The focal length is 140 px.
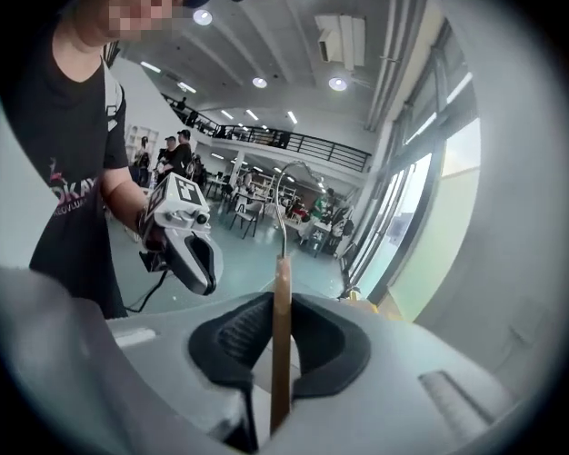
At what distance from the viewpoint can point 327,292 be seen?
211.0 centimetres

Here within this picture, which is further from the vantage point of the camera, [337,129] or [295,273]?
[337,129]

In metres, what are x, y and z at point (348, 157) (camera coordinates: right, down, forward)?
(2.116, -2.293, 3.976)

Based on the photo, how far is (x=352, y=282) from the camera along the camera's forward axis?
7.387 feet

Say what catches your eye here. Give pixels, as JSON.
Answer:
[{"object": "hook", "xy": [280, 218]}]

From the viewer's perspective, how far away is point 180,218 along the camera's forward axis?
154mm

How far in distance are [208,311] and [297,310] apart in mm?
58

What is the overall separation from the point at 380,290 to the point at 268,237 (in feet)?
8.40

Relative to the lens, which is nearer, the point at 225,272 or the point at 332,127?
the point at 225,272

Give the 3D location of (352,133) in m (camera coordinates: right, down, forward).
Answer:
(2.277, -3.117, 3.769)

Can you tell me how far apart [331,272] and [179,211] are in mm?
3106

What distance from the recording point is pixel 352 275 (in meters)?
2.39

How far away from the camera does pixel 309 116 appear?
404.0cm

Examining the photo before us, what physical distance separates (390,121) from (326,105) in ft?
7.14

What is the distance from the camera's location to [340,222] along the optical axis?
3.56 m

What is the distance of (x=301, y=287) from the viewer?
202.0 centimetres

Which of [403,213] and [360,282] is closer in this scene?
[403,213]

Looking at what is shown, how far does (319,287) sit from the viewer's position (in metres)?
2.18
